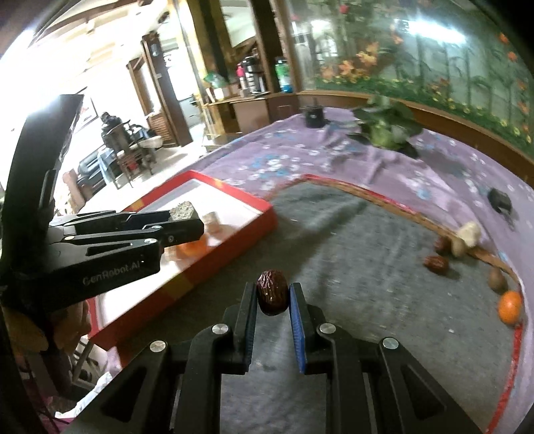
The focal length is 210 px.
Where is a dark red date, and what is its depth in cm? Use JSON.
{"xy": [272, 292], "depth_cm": 11.2}
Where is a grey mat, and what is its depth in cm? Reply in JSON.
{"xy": [367, 254], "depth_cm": 20.0}
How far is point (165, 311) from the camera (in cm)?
18.8
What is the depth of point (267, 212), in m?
0.230
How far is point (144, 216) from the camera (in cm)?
15.3
